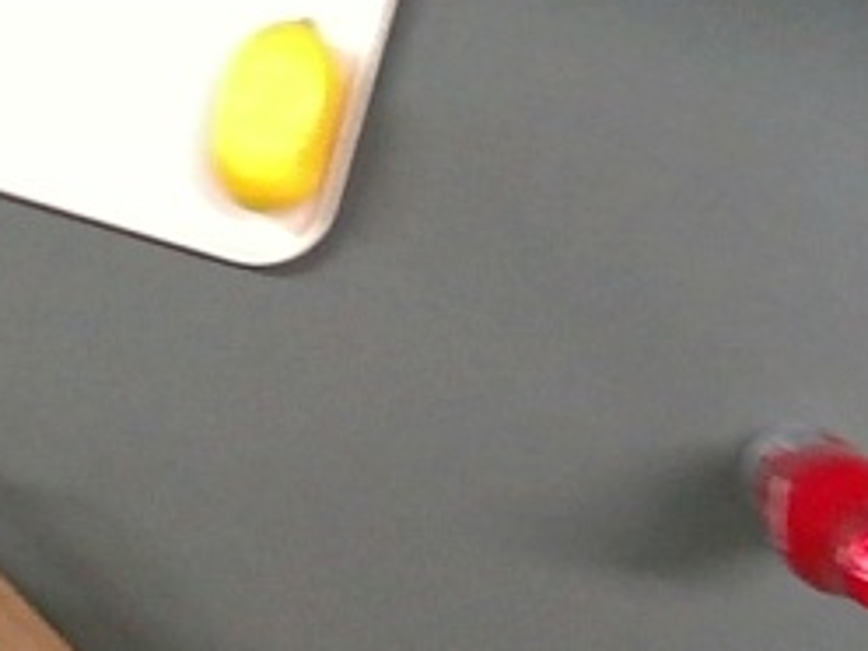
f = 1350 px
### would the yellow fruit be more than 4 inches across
Nope

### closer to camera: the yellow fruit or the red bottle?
red bottle

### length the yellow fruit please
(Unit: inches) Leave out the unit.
3.1

